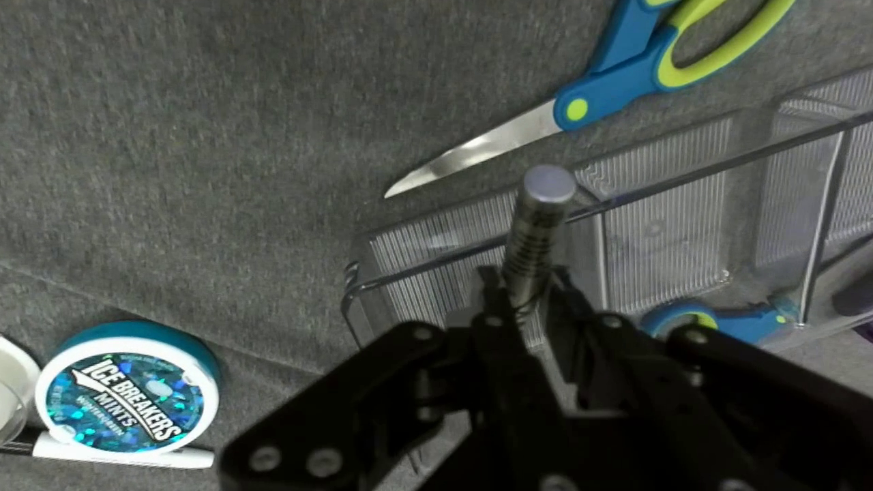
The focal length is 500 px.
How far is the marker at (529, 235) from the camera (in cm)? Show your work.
Physical size ≈ 1.4 cm
Edge pixels: (509, 230), (553, 243)
Size in pixels = √((553 - 509)² + (243 - 230)²) = 46 px
Distance from the camera = focal length · physical size / size in pixels = 500 · 1.4 / 46 = 15.2 cm
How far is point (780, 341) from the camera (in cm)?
34.0
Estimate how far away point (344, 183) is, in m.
0.226
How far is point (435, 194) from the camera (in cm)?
23.8
